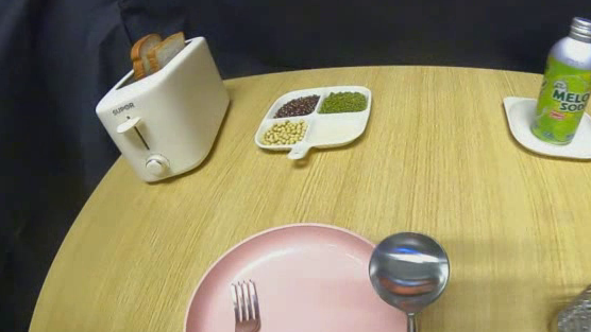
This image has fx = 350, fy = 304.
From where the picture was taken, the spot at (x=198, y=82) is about 49.2 centimetres away.
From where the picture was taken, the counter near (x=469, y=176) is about 35.4 centimetres away.
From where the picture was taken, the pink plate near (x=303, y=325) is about 26.4 centimetres away.
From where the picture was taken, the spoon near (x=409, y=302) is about 14.2 centimetres away.
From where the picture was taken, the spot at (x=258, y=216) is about 38.8 centimetres away.
